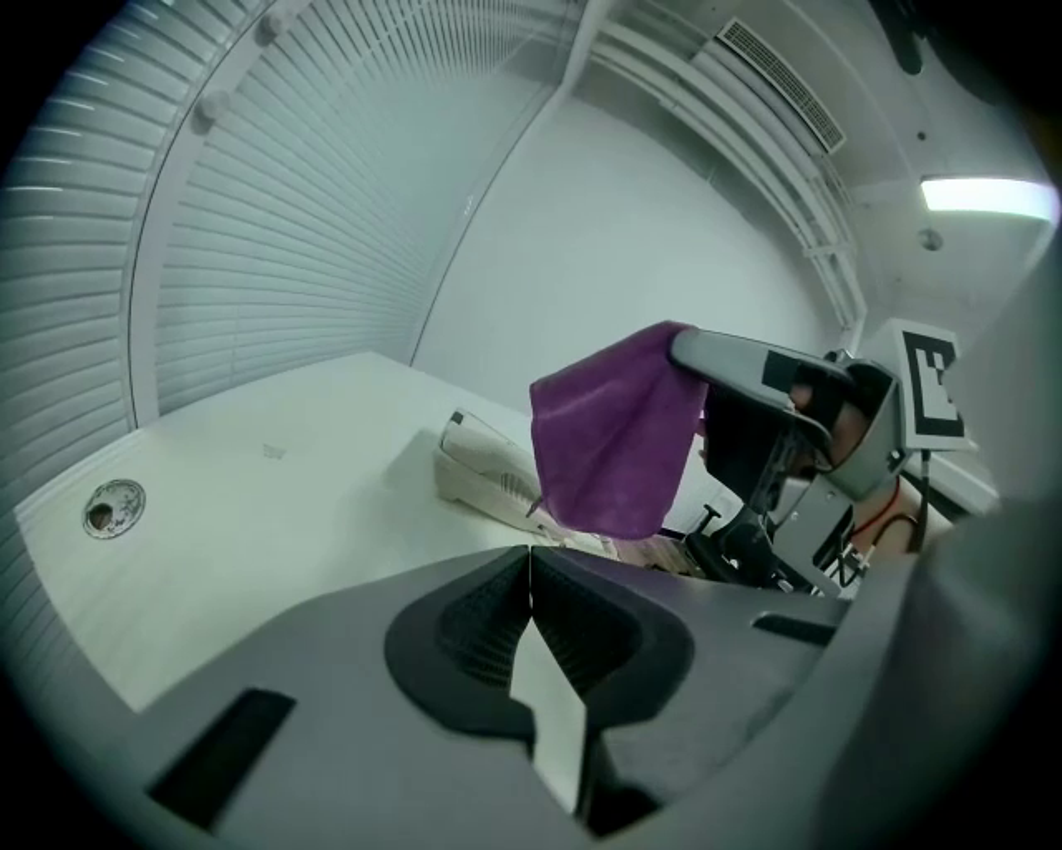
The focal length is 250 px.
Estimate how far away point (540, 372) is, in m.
1.44
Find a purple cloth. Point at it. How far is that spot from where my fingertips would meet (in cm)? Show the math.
Where the fingertips would meet: pixel (547, 539), depth ~ 11.0 cm
Purple cloth: pixel (614, 424), depth ~ 17.2 cm
Forward = object depth - fingertip depth = 17.2 - 11.0 = 6.2 cm
Right of the fingertips ~ 5.1 cm
Down from the fingertips ~ -5.4 cm
Straight-line distance = sqrt(forward**2 + right**2 + down**2) = sqrt(6.2**2 + 5.1**2 + (-5.4)**2) = 9.7 cm
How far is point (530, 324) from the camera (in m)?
1.32
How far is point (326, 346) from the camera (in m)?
0.49
